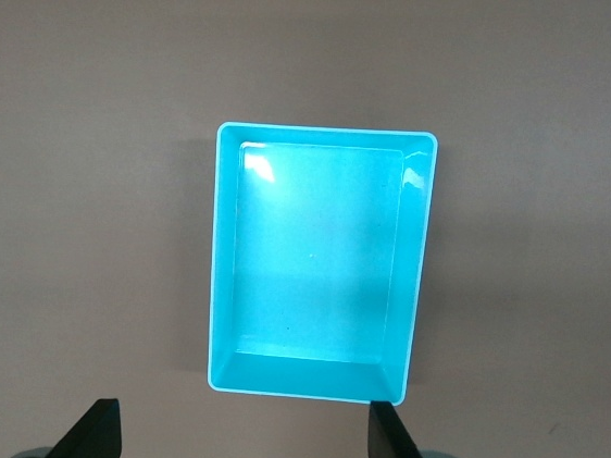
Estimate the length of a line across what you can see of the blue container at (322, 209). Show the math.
Actual size ~ 24.3 cm
Edge pixels: (213, 258), (421, 268)
Size in pixels = sqrt((421 - 213)**2 + (268 - 258)**2) = 208 px
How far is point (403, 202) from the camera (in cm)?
54.7
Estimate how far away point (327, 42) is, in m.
0.535
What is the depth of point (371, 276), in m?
0.585
